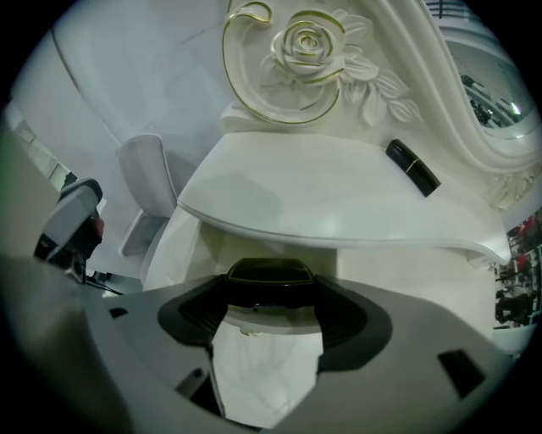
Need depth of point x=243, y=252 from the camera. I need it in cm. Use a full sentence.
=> Point x=243, y=252 sits 16.2 cm from the camera.
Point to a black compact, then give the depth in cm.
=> x=268, y=283, 7.2 cm
